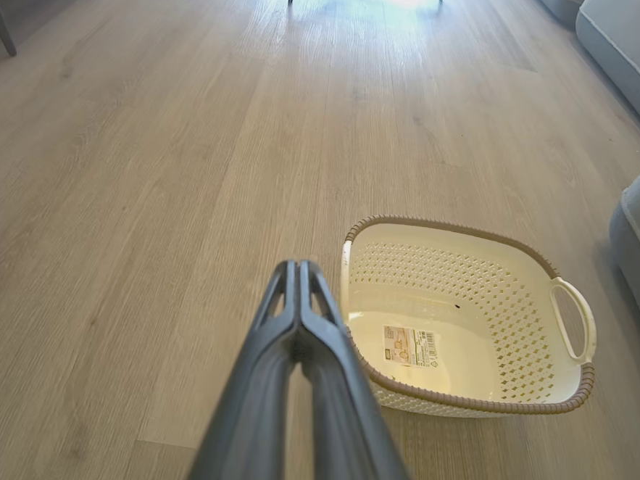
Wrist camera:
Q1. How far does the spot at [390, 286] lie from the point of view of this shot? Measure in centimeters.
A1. 57.3 centimeters

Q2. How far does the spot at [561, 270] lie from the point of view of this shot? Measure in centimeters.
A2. 69.7 centimeters

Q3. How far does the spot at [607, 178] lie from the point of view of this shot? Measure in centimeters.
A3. 90.8 centimeters

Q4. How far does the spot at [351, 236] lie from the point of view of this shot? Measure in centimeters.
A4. 47.4 centimeters

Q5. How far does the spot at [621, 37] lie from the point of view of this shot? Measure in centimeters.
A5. 116.0 centimeters

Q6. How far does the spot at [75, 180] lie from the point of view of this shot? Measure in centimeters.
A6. 64.8 centimeters

